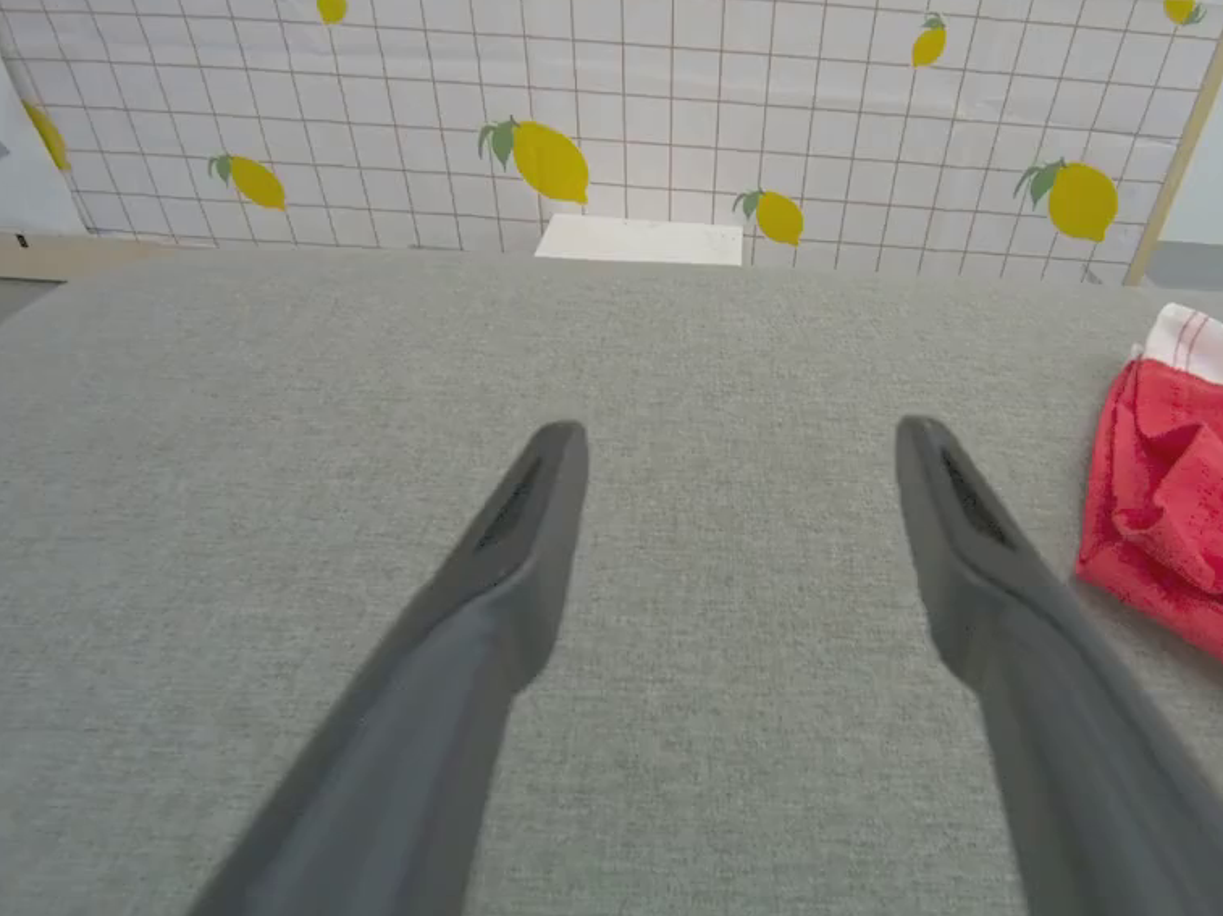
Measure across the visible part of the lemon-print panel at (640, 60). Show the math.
Actual size ≈ 124.0 cm
Edge pixels: (5, 60), (1220, 60)
Apparent size = 1220 - 5 = 1215 px
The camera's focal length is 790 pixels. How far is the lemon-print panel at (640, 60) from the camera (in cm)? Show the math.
Depth = focal length × actual size / apparent size = 790 × 124.0 / 1215 = 80.6 cm
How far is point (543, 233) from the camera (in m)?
0.902
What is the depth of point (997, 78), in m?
0.782
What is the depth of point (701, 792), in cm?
17.8
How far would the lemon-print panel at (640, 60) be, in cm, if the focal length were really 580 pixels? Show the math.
Depth = focal length × actual size / apparent size = 580 × 124.0 / 1215 = 59.2 cm
